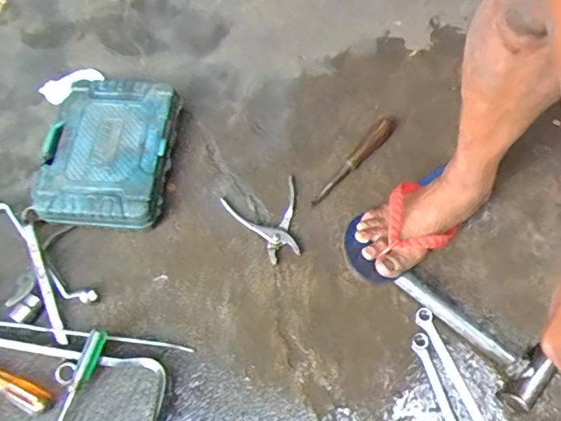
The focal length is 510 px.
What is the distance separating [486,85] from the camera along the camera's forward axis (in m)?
0.486

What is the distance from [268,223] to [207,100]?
0.238 metres

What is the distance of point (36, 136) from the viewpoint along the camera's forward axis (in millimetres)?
830

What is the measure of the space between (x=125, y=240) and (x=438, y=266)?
46.0 centimetres

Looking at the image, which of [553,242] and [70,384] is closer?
[70,384]

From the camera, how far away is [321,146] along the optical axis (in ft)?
2.660

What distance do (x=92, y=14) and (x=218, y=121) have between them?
0.319 m

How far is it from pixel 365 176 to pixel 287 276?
0.200 metres

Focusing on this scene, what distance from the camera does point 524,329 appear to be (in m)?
0.684

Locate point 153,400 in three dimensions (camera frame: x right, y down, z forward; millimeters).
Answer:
(-167, 248, 664)

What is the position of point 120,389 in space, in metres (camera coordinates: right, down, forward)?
(-0.210, 0.235, 0.665)

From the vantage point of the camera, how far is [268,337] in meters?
0.691

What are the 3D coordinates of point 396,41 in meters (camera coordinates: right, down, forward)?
(0.211, -0.305, 0.917)

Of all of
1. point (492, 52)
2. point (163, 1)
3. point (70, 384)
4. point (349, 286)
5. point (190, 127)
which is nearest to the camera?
point (492, 52)

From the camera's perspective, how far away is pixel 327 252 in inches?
29.39

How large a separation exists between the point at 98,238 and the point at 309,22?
1.749 feet

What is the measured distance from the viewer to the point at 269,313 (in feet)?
2.312

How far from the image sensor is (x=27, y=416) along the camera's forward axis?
0.655 meters

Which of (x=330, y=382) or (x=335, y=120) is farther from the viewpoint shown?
(x=335, y=120)

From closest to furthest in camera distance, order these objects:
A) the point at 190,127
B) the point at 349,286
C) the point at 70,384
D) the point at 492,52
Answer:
the point at 492,52
the point at 70,384
the point at 349,286
the point at 190,127

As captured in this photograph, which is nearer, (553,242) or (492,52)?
(492,52)

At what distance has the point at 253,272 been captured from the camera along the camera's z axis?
28.65 inches

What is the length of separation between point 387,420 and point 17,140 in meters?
0.702
